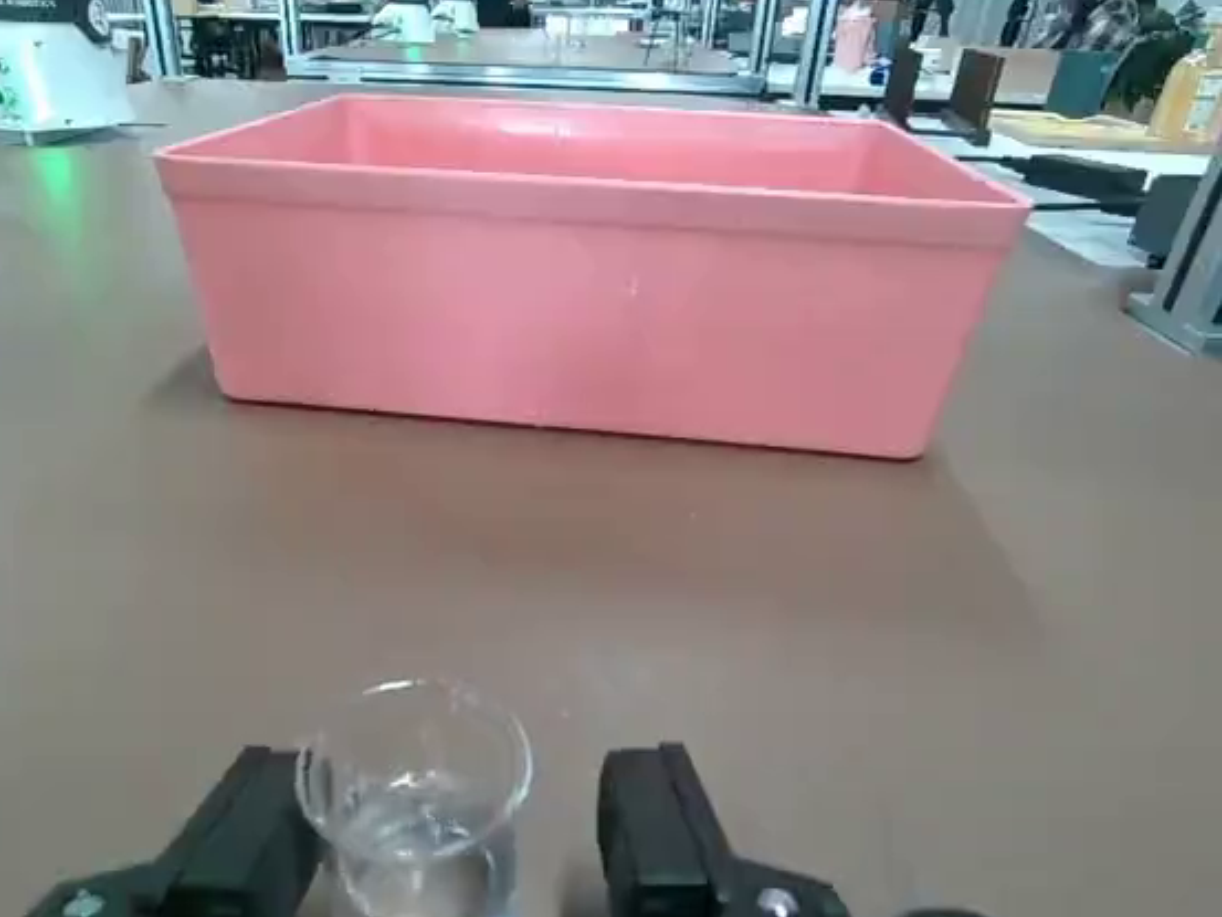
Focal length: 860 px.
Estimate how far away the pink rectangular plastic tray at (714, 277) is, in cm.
31.8
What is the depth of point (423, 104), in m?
0.508
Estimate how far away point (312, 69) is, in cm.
210.1
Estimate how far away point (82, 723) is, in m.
0.209
